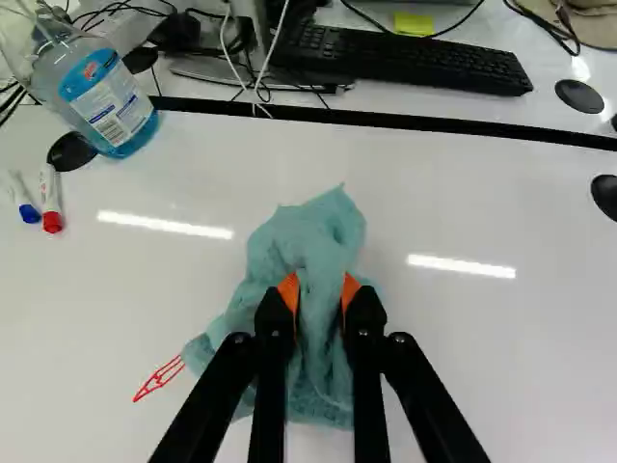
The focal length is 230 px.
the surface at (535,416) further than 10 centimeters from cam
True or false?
true
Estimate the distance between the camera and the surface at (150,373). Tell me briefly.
The camera is 23 centimeters from the surface at (150,373).
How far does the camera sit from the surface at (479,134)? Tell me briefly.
The depth is 36 centimeters.
